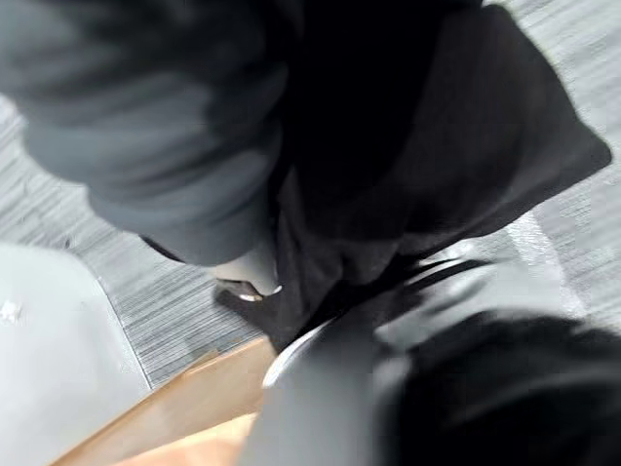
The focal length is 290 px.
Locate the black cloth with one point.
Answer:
(438, 145)

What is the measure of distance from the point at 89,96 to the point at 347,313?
10.3cm

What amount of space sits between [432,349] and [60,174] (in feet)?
0.438

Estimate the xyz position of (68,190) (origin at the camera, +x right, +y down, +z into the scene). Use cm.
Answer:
(-67.7, -11.9, 80.8)

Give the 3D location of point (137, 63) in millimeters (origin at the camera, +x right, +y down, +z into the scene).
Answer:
(-32, -31, 54)

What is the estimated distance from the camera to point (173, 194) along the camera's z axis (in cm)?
7.9

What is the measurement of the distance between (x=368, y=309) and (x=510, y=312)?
58 millimetres

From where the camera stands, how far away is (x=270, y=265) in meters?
0.122

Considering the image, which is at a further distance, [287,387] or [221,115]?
[287,387]

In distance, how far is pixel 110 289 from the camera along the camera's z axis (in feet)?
2.572

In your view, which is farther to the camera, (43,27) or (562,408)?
(562,408)

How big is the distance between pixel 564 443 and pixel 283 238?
0.325 ft

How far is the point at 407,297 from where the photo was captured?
4.48 inches

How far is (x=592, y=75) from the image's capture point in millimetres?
605

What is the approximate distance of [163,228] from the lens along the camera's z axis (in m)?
0.091

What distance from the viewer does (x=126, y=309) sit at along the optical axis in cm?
77.4

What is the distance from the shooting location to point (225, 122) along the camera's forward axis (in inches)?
2.69

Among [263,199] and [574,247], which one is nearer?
[263,199]
